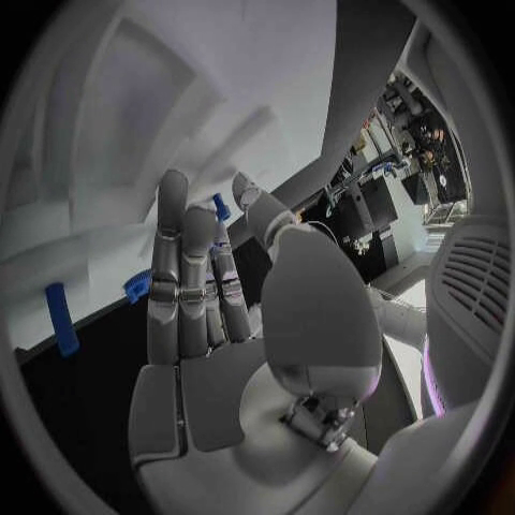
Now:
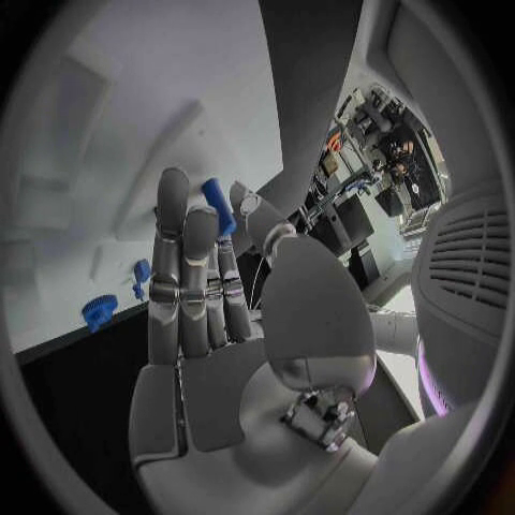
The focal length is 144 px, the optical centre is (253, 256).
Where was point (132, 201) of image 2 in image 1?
[195, 186]
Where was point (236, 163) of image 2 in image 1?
[285, 153]
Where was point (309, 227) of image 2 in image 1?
[332, 204]
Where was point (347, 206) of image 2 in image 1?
[372, 187]
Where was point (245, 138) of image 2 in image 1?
[297, 133]
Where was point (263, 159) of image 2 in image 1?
[307, 148]
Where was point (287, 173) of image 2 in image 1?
[322, 158]
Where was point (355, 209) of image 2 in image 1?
[380, 192]
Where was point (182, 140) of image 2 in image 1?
[251, 136]
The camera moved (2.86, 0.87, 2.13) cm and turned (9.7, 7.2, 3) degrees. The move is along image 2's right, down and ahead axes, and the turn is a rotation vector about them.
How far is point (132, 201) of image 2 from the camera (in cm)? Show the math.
Match in image 1: (195, 186)
Lens distortion: too large to triangulate
Estimated depth ≈ 8.0 cm
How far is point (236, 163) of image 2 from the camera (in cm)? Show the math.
Match in image 1: (285, 153)
Lens distortion: too large to triangulate
Estimated depth ≈ 13.0 cm
